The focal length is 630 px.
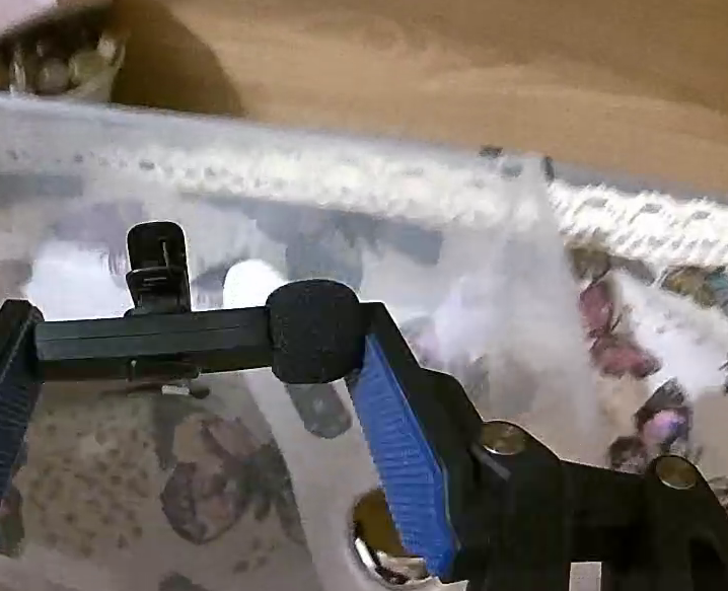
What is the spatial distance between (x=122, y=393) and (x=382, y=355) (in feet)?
0.439

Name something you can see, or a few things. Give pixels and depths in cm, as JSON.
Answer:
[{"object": "clip", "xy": [198, 342], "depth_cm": 10.5}]

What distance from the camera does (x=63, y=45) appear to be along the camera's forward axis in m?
0.261

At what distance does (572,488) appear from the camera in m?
0.084

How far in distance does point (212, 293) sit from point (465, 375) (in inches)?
4.10

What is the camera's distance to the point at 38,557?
16.1 cm

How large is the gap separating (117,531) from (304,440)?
0.210 ft

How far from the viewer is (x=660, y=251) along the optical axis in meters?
0.296

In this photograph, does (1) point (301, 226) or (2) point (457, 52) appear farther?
(2) point (457, 52)

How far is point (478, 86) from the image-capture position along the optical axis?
337 mm

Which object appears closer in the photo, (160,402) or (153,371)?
(153,371)

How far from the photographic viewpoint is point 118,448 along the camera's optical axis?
0.630 ft

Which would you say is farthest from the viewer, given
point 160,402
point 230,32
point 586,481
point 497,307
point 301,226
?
point 230,32

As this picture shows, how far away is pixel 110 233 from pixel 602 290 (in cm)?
22.3

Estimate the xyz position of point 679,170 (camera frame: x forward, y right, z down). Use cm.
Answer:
(36.8, 21.1, -6.7)

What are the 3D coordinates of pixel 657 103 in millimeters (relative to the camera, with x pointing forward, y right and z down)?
(337, 183, -101)

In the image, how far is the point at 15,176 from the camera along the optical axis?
0.260m

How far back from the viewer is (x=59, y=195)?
0.860 feet
